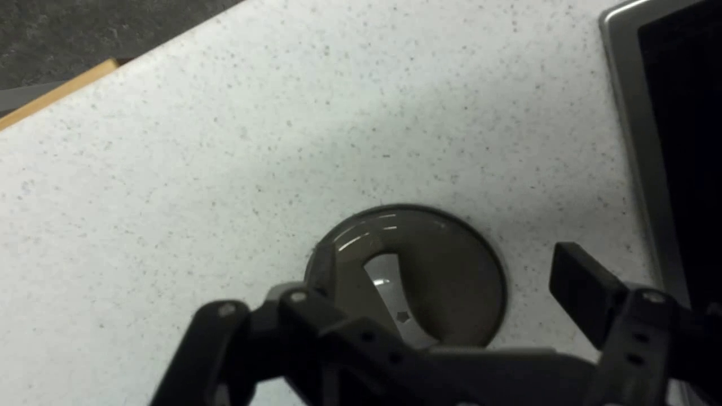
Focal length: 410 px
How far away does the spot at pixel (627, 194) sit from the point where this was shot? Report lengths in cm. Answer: 20.2 cm
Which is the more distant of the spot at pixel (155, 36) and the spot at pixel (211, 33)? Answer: The spot at pixel (155, 36)
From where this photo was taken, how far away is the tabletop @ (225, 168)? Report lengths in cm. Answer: 21.7 cm
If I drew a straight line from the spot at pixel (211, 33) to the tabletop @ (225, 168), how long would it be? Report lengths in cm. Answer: 6.6 cm
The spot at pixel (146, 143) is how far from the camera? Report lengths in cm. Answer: 21.6 cm
